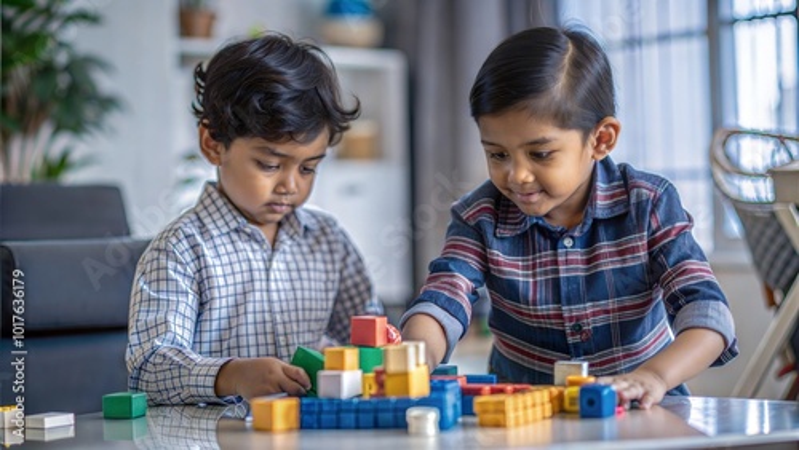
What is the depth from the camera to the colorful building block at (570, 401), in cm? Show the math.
Edges: (571, 386), (570, 413)
Actual size across the line of sight ~ 2.1 cm
Size in the image = sqrt((571 - 570)**2 + (413 - 386)**2) = 27 px
Focal length ~ 1660 px
Distance from the camera = focal length * actual size / size in the image = 1660 * 2.1 / 27 = 129.1 cm
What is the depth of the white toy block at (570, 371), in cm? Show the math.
Edges: (553, 373), (588, 373)
Actual size across the line of sight ~ 2.9 cm
Size in the image = 588 - 553 = 35 px
Distance from the camera = focal length * actual size / size in the image = 1660 * 2.9 / 35 = 137.5 cm
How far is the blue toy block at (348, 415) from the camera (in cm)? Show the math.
Edges: (348, 399), (347, 429)
Actual size across the line of sight ~ 2.3 cm
Size in the image = sqrt((348 - 347)**2 + (429 - 399)**2) = 30 px
Distance from the camera = focal length * actual size / size in the image = 1660 * 2.3 / 30 = 127.3 cm
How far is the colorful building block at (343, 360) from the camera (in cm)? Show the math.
Edges: (324, 359), (359, 359)
Actual size across the line of sight ~ 2.8 cm
Size in the image = 359 - 324 = 35 px
Distance from the camera = focal length * actual size / size in the image = 1660 * 2.8 / 35 = 132.8 cm
